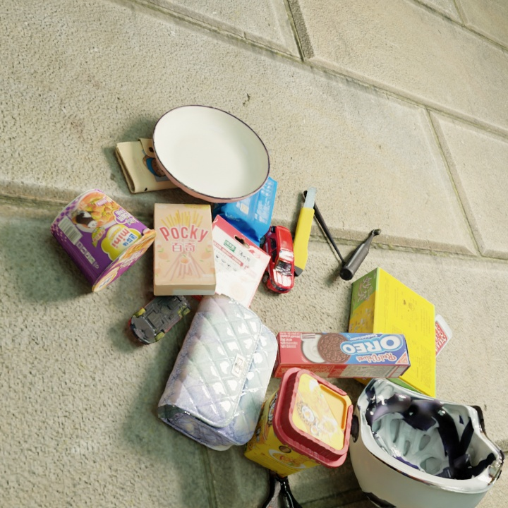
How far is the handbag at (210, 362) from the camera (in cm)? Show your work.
Edges: (250, 309), (196, 442)
Actual span ~ 19.7 cm
Span in pixels = sqrt((250 - 196)**2 + (442 - 309)**2) = 144 px
Focal length ~ 650 px
Depth = focal length * actual span / span in pixels = 650 * 19.7 / 144 = 88.9 cm
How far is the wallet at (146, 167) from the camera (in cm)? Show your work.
Edges: (116, 144), (176, 187)
Actual span ~ 11.5 cm
Span in pixels = sqrt((176 - 116)**2 + (187 - 144)**2) = 74 px
Depth = focal length * actual span / span in pixels = 650 * 11.5 / 74 = 101.0 cm
